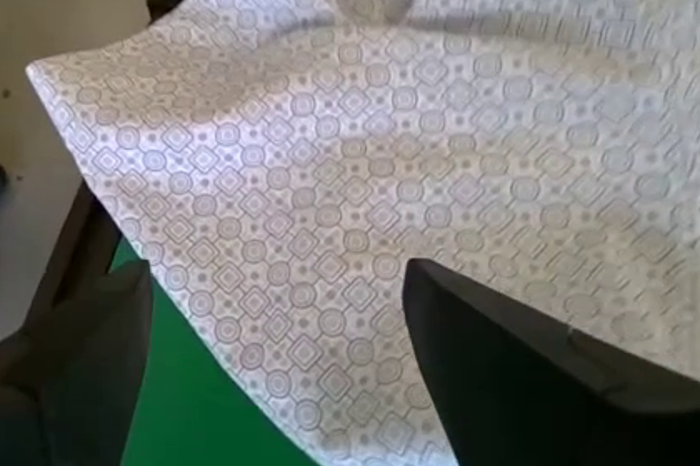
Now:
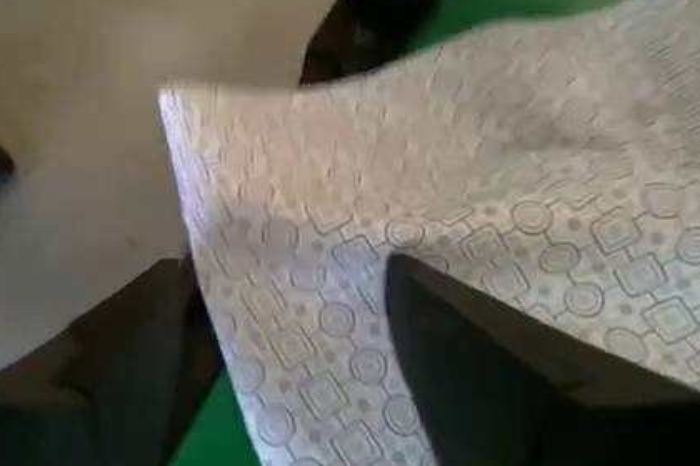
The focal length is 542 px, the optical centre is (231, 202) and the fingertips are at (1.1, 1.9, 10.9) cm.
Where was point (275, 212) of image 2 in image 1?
[121, 124]
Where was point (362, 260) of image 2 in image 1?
[182, 139]
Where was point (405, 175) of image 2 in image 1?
[209, 75]
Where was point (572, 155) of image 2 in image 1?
[304, 33]
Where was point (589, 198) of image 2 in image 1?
[308, 64]
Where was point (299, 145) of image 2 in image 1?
[131, 75]
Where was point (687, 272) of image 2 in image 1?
[380, 92]
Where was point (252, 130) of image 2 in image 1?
[97, 74]
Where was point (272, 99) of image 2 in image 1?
[109, 48]
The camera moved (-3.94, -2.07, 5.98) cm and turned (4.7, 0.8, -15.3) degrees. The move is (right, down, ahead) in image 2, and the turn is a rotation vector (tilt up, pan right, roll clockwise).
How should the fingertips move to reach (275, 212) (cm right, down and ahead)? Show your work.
In image 1: (121, 124)
Lens distortion: small
With the camera's turn undone = (121, 124) rotated by (-4.7, -0.8, 15.3) degrees = (133, 141)
Disparity in x = 133 − 275 = -142 px
Pixels from centre = 133 − 231 = -98 px
Depth = (focal length × move right − pixels from centre × move ahead) ÷ disparity = (542 × (-3.94) − (-98) × 5.98) ÷ (-142) = (-2135.48 − (-586.04)) ÷ (-142) = -1549.44 ÷ (-142) = 10.9 cm
Right of the camera = (x − centre x) × depth ÷ focal length = (275 − 231) × 10.9 ÷ 542 = 0.9 cm
Down from the camera = (y − centre y) × depth ÷ focal length = (212 − 202) × 10.9 ÷ 542 = 0.2 cm
From the fingertips = (right, down, depth) − fingertips = (0.9, 0.2, 10.9) − (1.1, 1.9, 10.9) = (-0.2, -1.7, 0.0) cm
Is that point where the fingertips would close? maybe
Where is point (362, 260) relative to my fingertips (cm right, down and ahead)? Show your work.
In image 1: (182, 139)
Lens distortion: small
With the camera's turn undone = (182, 139) rotated by (-4.7, -0.8, 15.3) degrees = (187, 172)
Disparity in x = 187 − 362 = -175 px
Pixels from centre = 187 − 231 = -44 px
Depth = (focal length × move right − pixels from centre × move ahead) ÷ disparity = (542 × (-3.94) − (-44) × 5.98) ÷ (-175) = (-2135.48 − (-263.12)) ÷ (-175) = -1872.36 ÷ (-175) = 10.7 cm
Right of the camera = (x − centre x) × depth ÷ focal length = (362 − 231) × 10.7 ÷ 542 = 2.6 cm
Down from the camera = (y − centre y) × depth ÷ focal length = (260 − 202) × 10.7 ÷ 542 = 1.1 cm
From the fingertips = (right, down, depth) − fingertips = (2.6, 1.1, 10.7) − (1.1, 1.9, 10.9) = (1.5, -0.8, -0.2) cm
Is that point where the fingertips would close? yes
